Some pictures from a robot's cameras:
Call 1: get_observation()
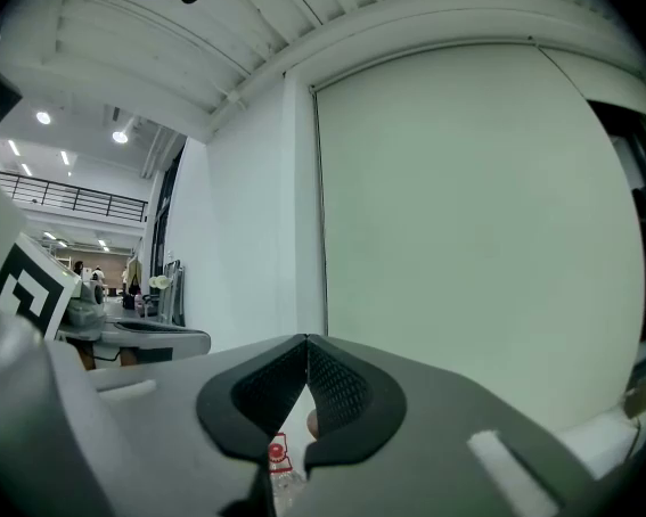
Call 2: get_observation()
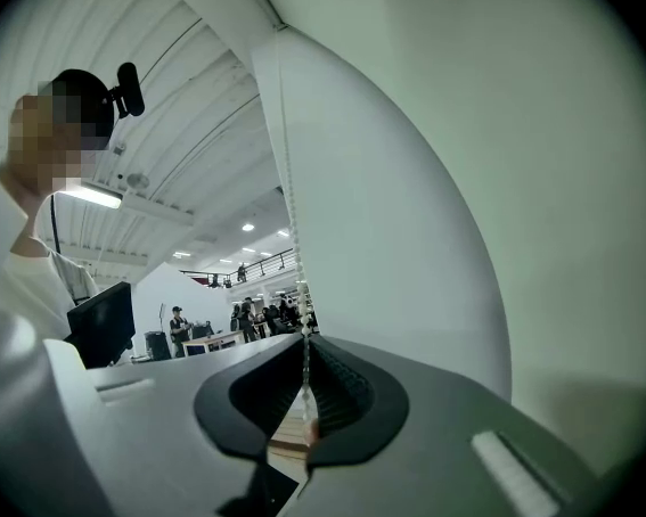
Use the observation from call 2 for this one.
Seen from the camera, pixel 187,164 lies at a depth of 122.9 centimeters.
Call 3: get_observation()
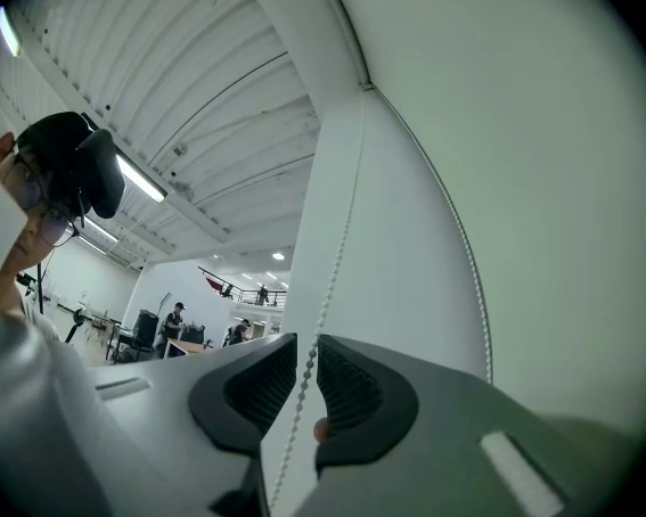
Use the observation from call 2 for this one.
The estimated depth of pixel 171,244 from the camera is 198.6 centimeters.
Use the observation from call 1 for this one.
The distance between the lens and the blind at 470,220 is 49.2 centimeters.
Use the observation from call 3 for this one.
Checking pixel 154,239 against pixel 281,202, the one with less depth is pixel 281,202.
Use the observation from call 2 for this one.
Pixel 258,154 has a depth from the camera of 145.7 centimeters.
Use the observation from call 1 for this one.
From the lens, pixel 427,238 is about 56.4 centimeters away.
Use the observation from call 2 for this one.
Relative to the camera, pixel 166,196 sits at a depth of 143.3 centimeters.
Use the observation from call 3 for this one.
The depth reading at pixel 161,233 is 224.9 centimeters.
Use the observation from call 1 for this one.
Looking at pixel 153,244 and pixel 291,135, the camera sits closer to pixel 291,135.
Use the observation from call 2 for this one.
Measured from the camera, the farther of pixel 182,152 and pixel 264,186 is pixel 264,186.
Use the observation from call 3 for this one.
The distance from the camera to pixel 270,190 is 147.4 centimeters.
